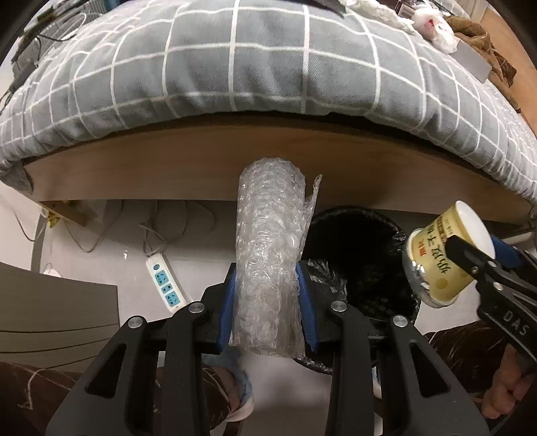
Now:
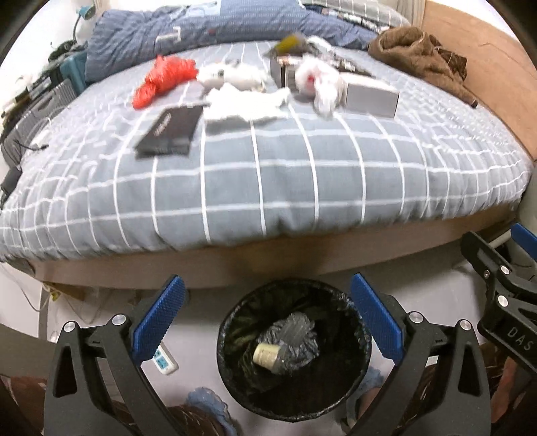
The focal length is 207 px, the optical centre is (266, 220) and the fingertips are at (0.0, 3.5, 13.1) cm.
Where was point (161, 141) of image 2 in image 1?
out of view
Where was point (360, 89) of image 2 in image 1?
[467, 50]
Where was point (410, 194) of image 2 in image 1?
[500, 146]
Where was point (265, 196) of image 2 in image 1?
[427, 86]
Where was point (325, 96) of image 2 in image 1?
[448, 39]
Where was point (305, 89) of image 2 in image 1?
[423, 28]
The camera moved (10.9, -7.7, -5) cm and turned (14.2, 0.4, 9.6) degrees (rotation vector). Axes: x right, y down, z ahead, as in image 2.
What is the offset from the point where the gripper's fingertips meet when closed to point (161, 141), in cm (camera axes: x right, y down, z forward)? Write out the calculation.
Match in image 1: out of view, so can't triangulate
Depth by eye ≈ 17.8 cm
Right of the camera ≈ -10.6 cm
Down from the camera ≈ -8.0 cm
Offset = (right, down, depth) - fingertips = (-10.6, -8.0, 17.8) - (0.0, 3.5, 13.1) = (-10.6, -11.5, 4.7) cm
Between the fingers? no
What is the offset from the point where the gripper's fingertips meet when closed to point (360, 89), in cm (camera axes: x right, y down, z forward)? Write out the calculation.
Match in image 1: (467, 50)
Lens distortion: too large to triangulate
Depth by eye ≈ 19.1 cm
Right of the camera ≈ 11.2 cm
Down from the camera ≈ -15.6 cm
Offset = (right, down, depth) - fingertips = (11.2, -15.6, 19.1) - (0.0, 3.5, 13.1) = (11.2, -19.1, 6.0) cm
Between the fingers? no
